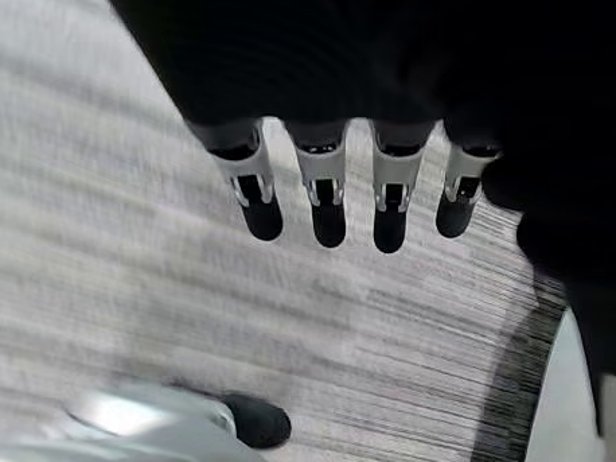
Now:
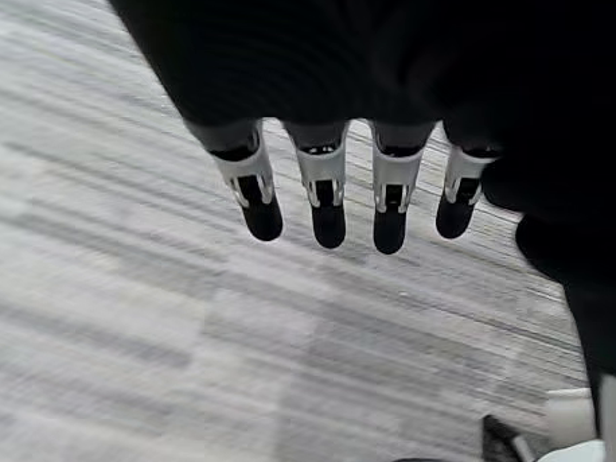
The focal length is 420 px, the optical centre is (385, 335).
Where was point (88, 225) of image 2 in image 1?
hidden
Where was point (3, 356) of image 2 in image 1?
[141, 152]
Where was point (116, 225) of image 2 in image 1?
hidden
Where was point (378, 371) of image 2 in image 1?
hidden
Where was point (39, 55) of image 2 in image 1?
out of view
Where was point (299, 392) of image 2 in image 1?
hidden
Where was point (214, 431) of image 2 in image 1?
hidden
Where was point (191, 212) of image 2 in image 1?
hidden
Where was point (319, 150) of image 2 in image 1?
on the gripper
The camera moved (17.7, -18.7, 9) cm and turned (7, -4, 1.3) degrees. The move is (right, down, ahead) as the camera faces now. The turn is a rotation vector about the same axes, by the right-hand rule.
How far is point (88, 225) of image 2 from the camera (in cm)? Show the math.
In image 1: hidden, so can't triangulate
Depth by eye ≈ 55.9 cm
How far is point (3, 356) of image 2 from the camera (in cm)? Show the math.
In image 1: (141, 152)
Lens distortion: small
Corrected for the turn = (141, 152) rotated by (-7, 4, -1.3) degrees = (185, 220)
Disparity in x = 185 - 3 = 182 px
Pixels from centre = 185 - 385 = -200 px
Depth = (focal length * move right - pixels from centre * move ahead) / disparity = (420 * 17.7 - (-200) * 9) / 182 = (7434 - (-1800)) / 182 = 9234 / 182 = 50.7 cm
